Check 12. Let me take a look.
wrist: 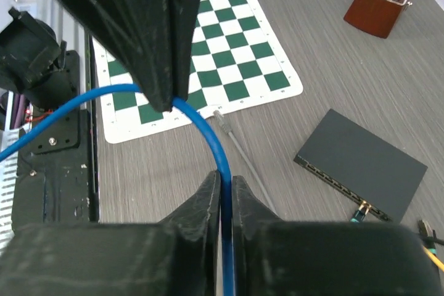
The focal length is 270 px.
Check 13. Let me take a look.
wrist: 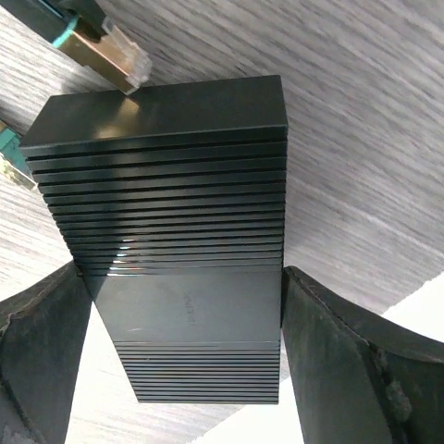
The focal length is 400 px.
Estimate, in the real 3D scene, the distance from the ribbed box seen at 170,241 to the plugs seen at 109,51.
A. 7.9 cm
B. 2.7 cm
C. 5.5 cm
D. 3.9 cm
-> C
